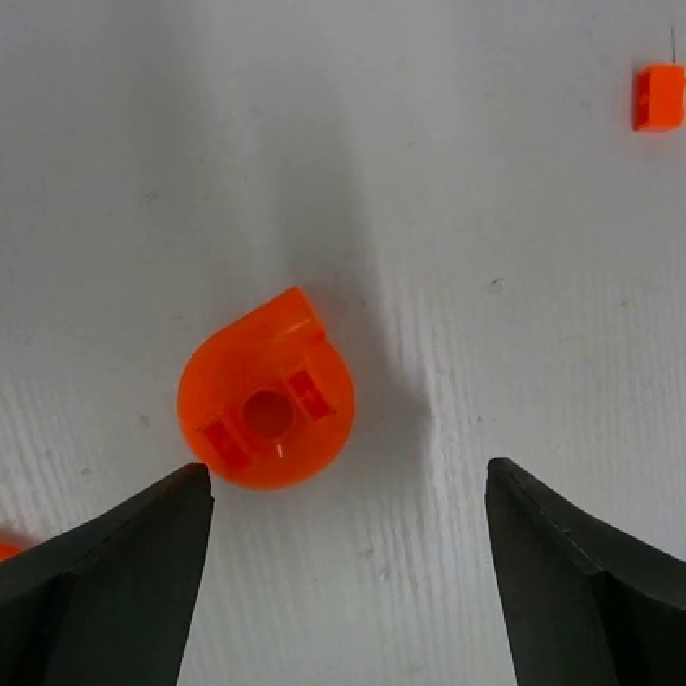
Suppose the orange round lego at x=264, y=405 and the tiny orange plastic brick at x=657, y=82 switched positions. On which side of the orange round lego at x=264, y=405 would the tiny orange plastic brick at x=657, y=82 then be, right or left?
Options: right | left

left

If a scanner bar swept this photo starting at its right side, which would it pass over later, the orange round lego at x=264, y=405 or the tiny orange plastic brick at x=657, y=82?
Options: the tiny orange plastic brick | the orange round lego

the orange round lego

